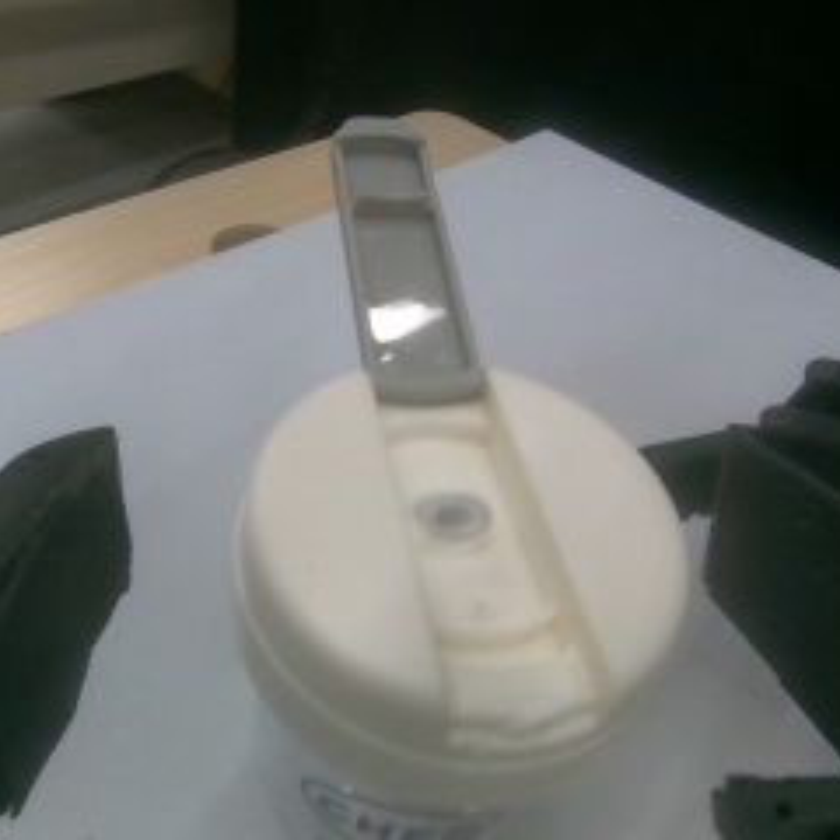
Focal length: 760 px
open gripper how much for the grey flip-up spout, in centimeters?
2.3
What is the depth value of the grey flip-up spout, in centimeters?
16.1
